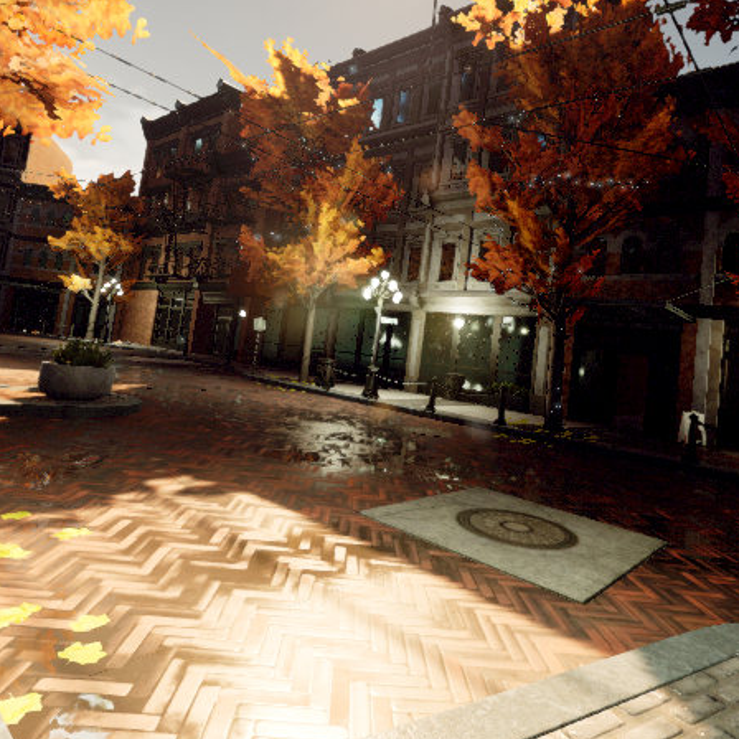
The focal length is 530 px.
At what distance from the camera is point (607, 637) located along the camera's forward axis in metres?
3.07

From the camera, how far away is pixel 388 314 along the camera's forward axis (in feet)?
67.9

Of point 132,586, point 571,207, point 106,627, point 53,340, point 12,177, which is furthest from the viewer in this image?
point 12,177

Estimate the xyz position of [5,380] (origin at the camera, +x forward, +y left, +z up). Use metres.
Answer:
(11.28, 7.27, -0.12)

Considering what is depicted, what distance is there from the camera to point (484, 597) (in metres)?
3.43

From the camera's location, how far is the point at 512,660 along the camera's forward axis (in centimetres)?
276

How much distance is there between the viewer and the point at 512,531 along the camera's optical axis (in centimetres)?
475

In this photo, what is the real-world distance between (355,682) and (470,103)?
19.5 meters

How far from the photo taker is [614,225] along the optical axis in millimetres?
11466

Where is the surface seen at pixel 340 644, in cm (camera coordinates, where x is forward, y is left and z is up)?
(277, 13, -132)

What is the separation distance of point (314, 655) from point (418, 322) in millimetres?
16943

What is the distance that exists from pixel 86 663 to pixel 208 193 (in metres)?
31.3

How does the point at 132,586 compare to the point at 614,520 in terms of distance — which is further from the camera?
the point at 614,520

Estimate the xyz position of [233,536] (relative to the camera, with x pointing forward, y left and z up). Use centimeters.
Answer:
(404, 96, -117)

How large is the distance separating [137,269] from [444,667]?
37881mm

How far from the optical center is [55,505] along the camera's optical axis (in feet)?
14.2

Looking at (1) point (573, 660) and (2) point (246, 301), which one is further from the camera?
(2) point (246, 301)

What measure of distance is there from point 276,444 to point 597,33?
10002 millimetres

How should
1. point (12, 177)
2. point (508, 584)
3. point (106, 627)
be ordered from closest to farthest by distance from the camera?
point (106, 627), point (508, 584), point (12, 177)

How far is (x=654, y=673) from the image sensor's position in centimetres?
245

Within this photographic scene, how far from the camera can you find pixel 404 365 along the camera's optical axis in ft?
65.9

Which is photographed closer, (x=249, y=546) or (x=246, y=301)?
(x=249, y=546)

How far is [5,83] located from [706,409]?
14822 mm
